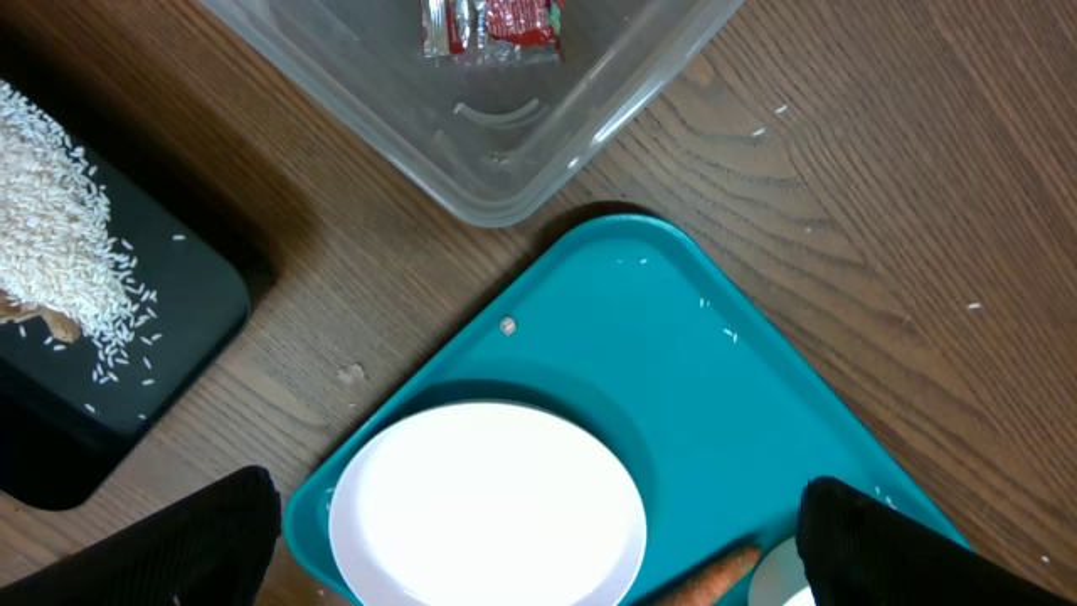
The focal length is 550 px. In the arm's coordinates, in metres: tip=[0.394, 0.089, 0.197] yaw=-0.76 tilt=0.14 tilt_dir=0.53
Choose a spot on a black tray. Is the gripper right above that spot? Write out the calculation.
Black tray: at (64, 443)
Where the gripper would land: (523, 248)
Gap right in the image ≈ -0.267 m
Gap up in the image ≈ -0.117 m
Image right, in the arm's axes = (cos(yaw), sin(yaw)) = (cos(-0.76), sin(-0.76)) = (0.725, -0.689)
Image up, in the arm's axes = (-sin(yaw), cos(yaw)) = (0.689, 0.725)
Move = gap right × image right + gap up × image up = -0.267 × (0.725, -0.689) + (-0.117) × (0.689, 0.725) = (-0.274, 0.099) m
Goal = tip + move = (0.394, 0.089) + (-0.274, 0.099) = (0.120, 0.188) m
Length of the move = √((-0.274)² + 0.099²) = 0.291 m
Lined up (within 0.02 m)? 0.291 ≥ 0.02, so no
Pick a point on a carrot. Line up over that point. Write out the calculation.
Carrot: at (712, 581)
Where the gripper would land: (523, 248)
Gap right in the image ≈ 0.119 m
Gap up in the image ≈ -0.210 m
Image right, in the arm's axes = (cos(yaw), sin(yaw)) = (cos(-0.76), sin(-0.76)) = (0.725, -0.689)
Image up, in the arm's axes = (-sin(yaw), cos(yaw)) = (0.689, 0.725)
Move = gap right × image right + gap up × image up = 0.119 × (0.725, -0.689) + (-0.210) × (0.689, 0.725) = (-0.058, -0.234) m
Goal = tip + move = (0.394, 0.089) + (-0.058, -0.234) = (0.336, -0.145) m
Length of the move = √((-0.058)² + (-0.234)²) = 0.241 m
Already lined up (within 0.02 m)? 0.241 ≥ 0.02, so no
